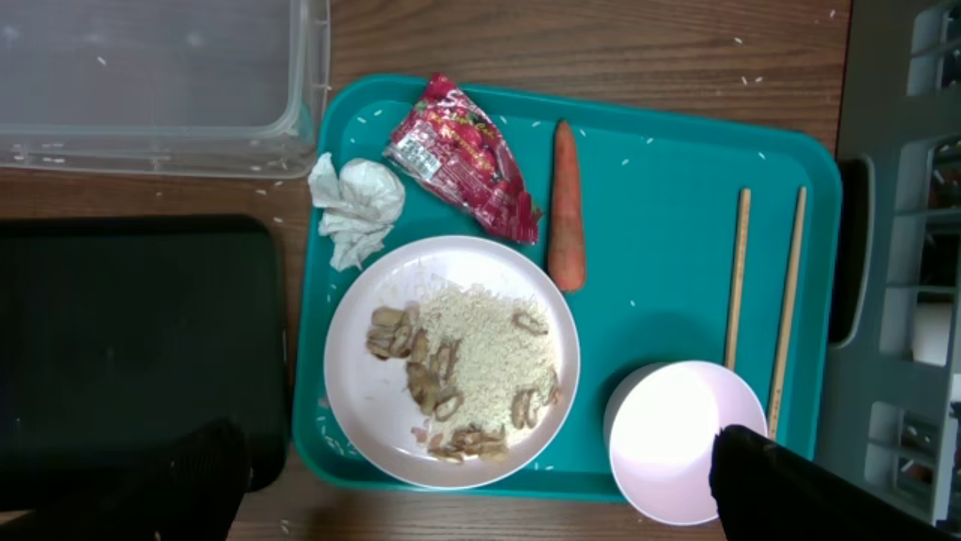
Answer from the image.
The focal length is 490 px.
(1) If the robot grabbed the orange carrot at x=565, y=248 when it meant to grab the white tissue at x=362, y=197, did it err to the left or right?
A. right B. left
Solution: A
(2) A tray lid slides in from the camera's right side. Which is hidden last: the orange carrot at x=565, y=248 or the white tissue at x=362, y=197?
A. the white tissue B. the orange carrot
Solution: A
